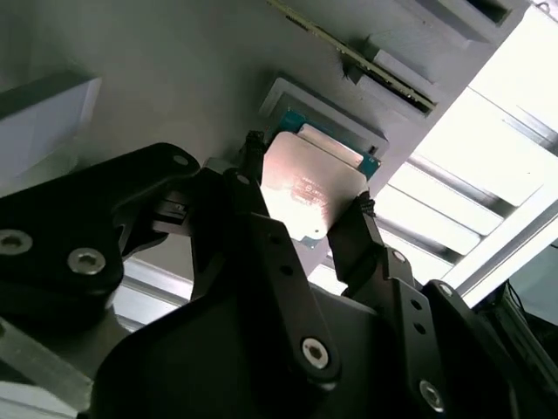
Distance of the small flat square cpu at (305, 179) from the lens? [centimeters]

roughly 14.1 centimeters

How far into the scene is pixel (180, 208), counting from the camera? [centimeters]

roughly 10.3 centimeters

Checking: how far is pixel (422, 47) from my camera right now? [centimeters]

roughly 14.2 centimeters

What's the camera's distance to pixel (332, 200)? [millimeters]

roughly 146 millimeters

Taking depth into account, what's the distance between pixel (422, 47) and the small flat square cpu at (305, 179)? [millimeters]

roughly 73 millimeters

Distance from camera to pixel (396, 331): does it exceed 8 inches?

no

